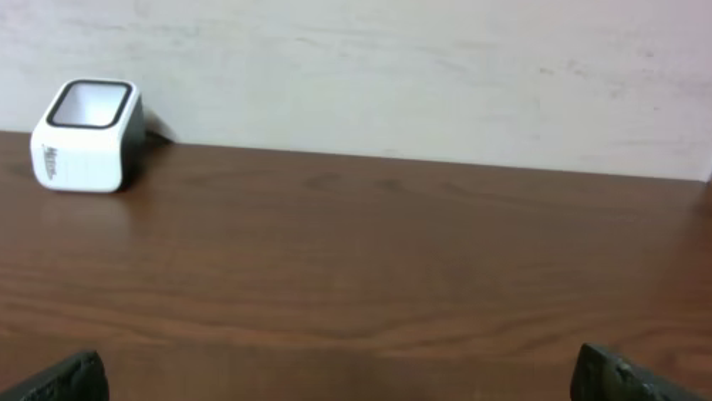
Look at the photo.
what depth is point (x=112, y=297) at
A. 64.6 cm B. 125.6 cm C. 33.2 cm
C.
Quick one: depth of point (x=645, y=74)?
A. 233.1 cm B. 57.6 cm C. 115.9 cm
B.
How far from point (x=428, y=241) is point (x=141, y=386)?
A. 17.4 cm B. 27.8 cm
B.
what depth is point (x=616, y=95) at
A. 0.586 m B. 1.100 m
A.
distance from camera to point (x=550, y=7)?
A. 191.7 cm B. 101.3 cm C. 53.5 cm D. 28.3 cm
C.
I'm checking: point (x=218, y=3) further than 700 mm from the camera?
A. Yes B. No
B.
